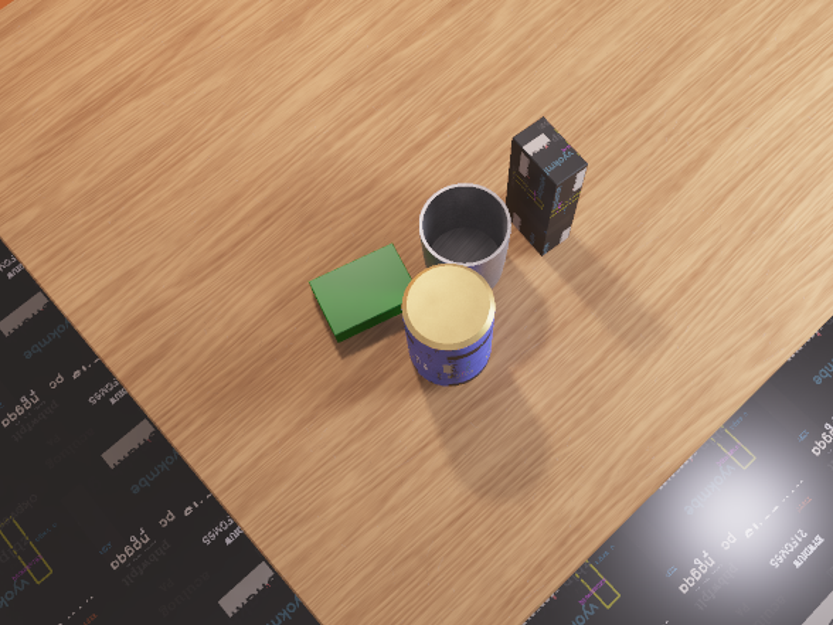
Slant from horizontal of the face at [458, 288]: 0°
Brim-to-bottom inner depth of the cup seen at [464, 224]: 7.4 cm
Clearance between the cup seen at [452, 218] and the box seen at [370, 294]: 1.7 cm
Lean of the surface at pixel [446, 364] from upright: 0°
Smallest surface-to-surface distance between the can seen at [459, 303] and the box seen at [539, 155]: 8.8 cm
